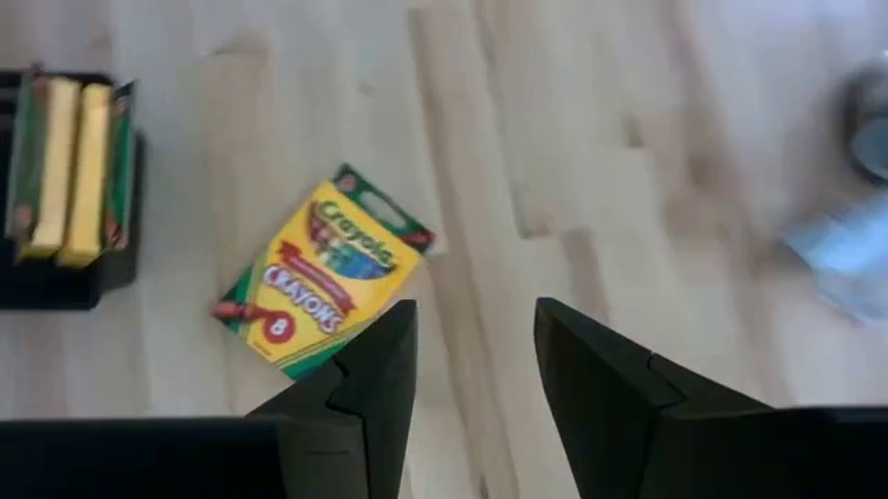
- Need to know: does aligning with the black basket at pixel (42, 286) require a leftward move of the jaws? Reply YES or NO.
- YES
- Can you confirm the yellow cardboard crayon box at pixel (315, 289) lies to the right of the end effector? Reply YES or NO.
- NO
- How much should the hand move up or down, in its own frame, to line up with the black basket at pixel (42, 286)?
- down 2.9 cm
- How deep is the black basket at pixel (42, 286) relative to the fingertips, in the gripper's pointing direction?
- 8.4 cm
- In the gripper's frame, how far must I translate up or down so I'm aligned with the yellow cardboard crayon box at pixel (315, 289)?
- down 5.3 cm
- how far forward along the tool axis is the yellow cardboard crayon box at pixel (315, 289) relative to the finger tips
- 13.2 cm
